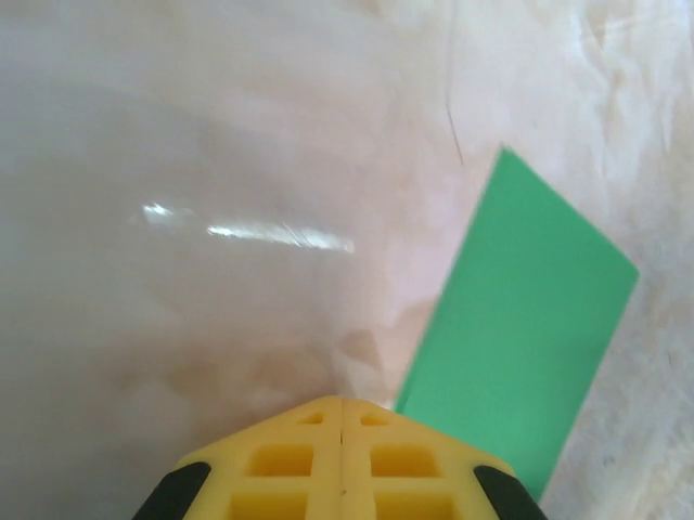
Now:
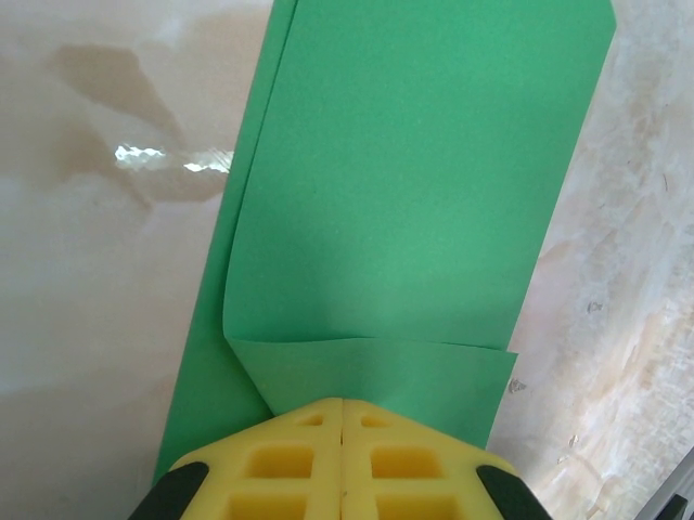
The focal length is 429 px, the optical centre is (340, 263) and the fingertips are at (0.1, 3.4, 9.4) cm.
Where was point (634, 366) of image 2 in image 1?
[642, 511]
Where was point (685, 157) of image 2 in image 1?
[685, 337]
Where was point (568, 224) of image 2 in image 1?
[592, 396]
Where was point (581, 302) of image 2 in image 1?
[598, 457]
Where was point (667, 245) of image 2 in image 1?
[671, 406]
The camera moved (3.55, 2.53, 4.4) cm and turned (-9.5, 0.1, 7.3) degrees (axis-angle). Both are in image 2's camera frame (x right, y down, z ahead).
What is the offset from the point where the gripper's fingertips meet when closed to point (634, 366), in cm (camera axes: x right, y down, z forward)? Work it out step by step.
Match in image 1: (642, 511)
Lens distortion: small, but the parallax is too slight for a reliable depth
Estimated depth ≈ 22.6 cm
Right of the camera ≈ 15.8 cm
Down from the camera ≈ 5.5 cm
Offset = (right, down, depth) − fingertips = (15.8, 5.5, 22.6) − (0.1, 3.4, 9.4) = (15.7, 2.1, 13.2) cm
Is that point where the fingertips would close? no
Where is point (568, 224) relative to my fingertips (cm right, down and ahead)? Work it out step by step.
Match in image 1: (592, 396)
Lens distortion: small
With the camera's turn undone = (592, 396) rotated by (9.5, -0.1, -7.3) degrees = (593, 290)
Disparity in y = 290 − 224 = 66 px
Pixels from centre = 290 − 263 = 27 px
Depth = (focal length × move down − pixels from centre × move ahead) / disparity = (429 × 2.53 − 27 × 4.4) / 66 = (1085.37 − 118.8) / 66 = 966.57 / 66 = 14.6 cm
Right of the camera = (x − centre x) × depth / focal length = (568 − 340) × 14.6 / 429 = 7.8 cm
Down from the camera = (y − centre y) × depth / focal length = (224 − 263) × 14.6 / 429 = -1.3 cm
Offset = (right, down, depth) − fingertips = (7.8, -1.3, 14.6) − (0.1, 3.4, 9.4) = (7.7, -4.7, 5.2) cm
Is that point where the fingertips would close? no
